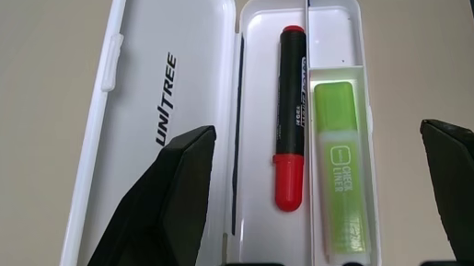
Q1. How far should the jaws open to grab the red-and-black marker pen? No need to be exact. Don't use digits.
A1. seventeen millimetres

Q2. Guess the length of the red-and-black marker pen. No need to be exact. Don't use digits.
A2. one hundred twenty-five millimetres

